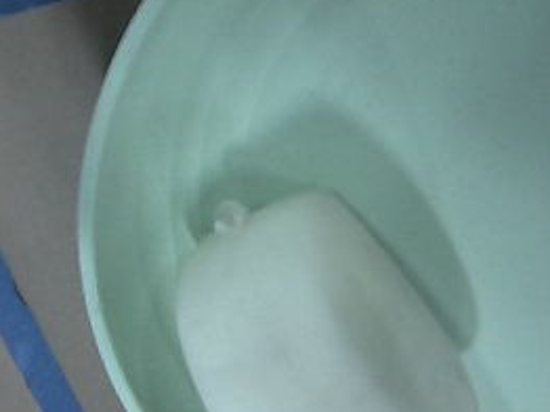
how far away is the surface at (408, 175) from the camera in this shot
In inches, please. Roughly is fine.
7 inches.

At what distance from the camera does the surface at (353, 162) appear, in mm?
The depth is 189 millimeters.

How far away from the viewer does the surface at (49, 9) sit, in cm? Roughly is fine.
Roughly 18 centimeters.

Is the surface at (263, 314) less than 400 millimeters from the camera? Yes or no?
Yes.

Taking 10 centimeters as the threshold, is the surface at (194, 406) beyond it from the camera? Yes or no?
Yes.

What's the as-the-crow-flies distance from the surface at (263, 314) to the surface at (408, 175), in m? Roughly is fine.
0.04 meters or so.

